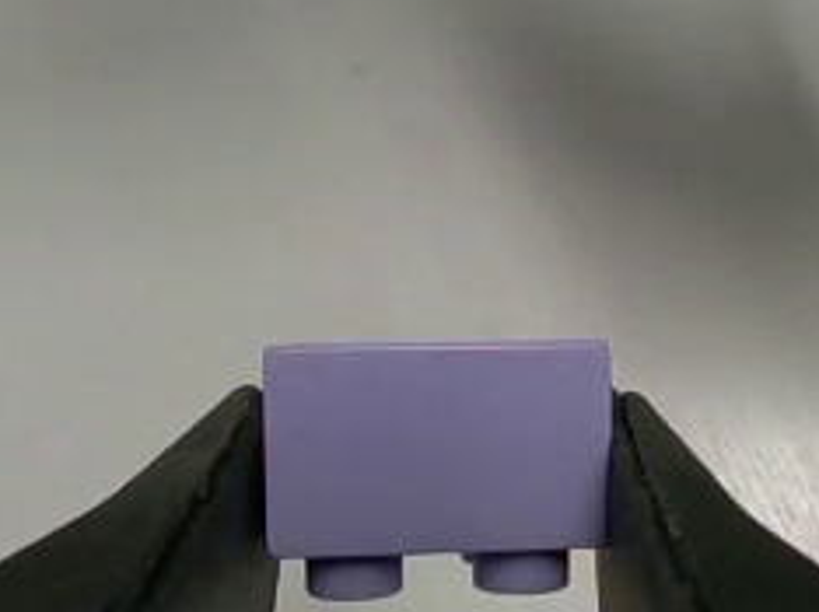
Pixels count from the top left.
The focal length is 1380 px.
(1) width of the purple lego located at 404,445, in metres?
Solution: It's about 0.019 metres across.
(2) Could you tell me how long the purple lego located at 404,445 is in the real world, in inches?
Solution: That's around 1.2 inches.
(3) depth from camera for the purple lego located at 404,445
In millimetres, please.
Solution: Around 126 millimetres.
